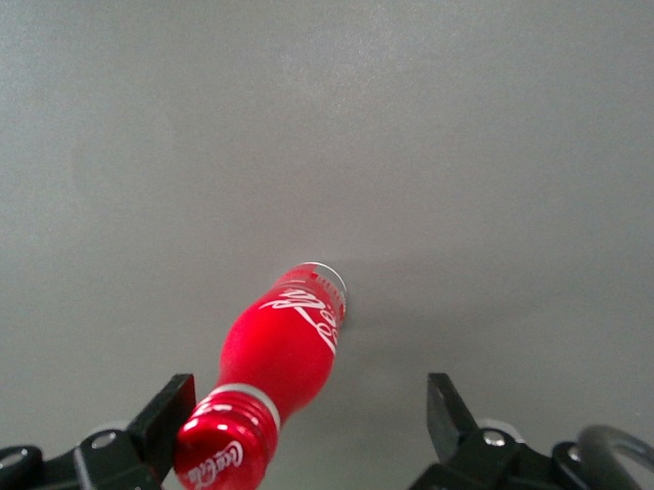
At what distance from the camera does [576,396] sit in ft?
0.93

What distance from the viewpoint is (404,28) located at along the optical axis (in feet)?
0.86

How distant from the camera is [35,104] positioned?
287mm

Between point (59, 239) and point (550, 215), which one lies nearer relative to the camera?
point (550, 215)

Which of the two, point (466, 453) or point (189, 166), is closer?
point (466, 453)

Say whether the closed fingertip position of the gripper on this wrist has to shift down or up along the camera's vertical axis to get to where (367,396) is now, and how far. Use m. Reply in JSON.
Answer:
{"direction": "down", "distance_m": 0.061}

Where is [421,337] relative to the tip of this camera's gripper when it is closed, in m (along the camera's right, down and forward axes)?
(0.075, 0.014, 0.132)

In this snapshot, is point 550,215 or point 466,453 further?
point 550,215

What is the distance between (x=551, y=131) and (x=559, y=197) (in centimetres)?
4.5

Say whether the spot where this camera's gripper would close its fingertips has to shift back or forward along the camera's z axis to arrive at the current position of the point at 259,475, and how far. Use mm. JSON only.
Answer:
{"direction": "back", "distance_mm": 45}

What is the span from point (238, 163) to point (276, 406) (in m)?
0.20

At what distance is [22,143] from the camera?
291 millimetres

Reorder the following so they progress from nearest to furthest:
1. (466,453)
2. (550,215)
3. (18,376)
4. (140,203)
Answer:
(466,453) → (550,215) → (140,203) → (18,376)

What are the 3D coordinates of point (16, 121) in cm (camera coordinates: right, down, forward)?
(-23.4, -9.2, 29.0)

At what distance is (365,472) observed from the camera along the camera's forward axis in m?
0.30

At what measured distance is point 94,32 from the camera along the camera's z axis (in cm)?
27.8

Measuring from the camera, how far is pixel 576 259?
0.27 m

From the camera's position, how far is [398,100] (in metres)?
0.27

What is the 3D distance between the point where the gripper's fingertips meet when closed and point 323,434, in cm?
17.4

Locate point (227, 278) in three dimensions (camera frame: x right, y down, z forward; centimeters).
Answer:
(-7.8, 2.4, 29.3)

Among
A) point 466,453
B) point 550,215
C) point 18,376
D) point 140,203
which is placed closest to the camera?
point 466,453

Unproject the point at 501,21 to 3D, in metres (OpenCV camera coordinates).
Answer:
(0.112, -0.148, 0.258)

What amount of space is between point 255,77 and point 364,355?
8.45 inches

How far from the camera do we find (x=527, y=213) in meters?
0.27

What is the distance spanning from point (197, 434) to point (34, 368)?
0.957 feet

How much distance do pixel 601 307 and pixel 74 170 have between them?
0.40 m

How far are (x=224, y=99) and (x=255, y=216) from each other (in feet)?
0.28
